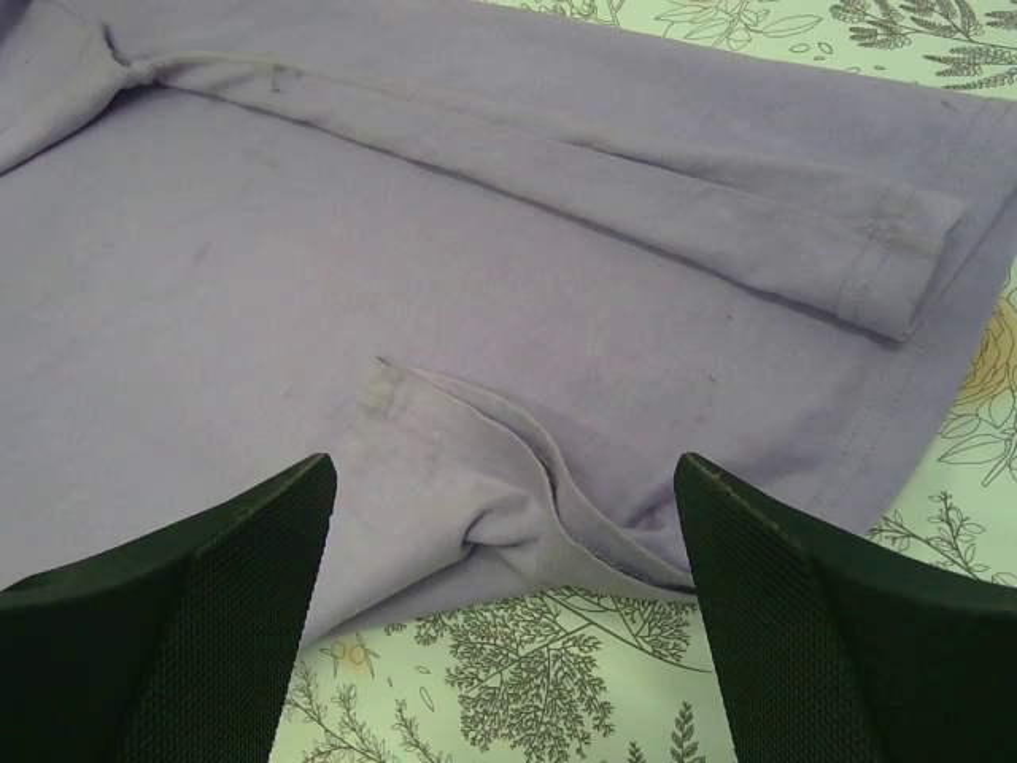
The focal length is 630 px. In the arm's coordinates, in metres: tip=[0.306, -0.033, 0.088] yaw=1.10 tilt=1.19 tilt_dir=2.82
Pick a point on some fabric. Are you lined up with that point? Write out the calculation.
Fabric: pixel (728, 271)
Spot straight below the gripper: (573, 498)
Error right in the image ≈ 0.055 m
Error up in the image ≈ 0.077 m
Image right, in the arm's axes = (cos(yaw), sin(yaw)) = (cos(1.10), sin(1.10)) = (0.454, 0.891)
Image up, in the arm's axes = (-sin(yaw), cos(yaw)) = (-0.891, 0.454)
Move = error right × image right + error up × image up = 0.055 × (0.454, 0.891) + 0.077 × (-0.891, 0.454) = (-0.044, 0.084) m
Target = tip + move = (0.306, -0.033) + (-0.044, 0.084) = (0.262, 0.051) m
Length of the move = √((-0.044)² + 0.084²) = 0.095 m
Lined up (within 0.02 m)? 0.095 ≥ 0.02, so no
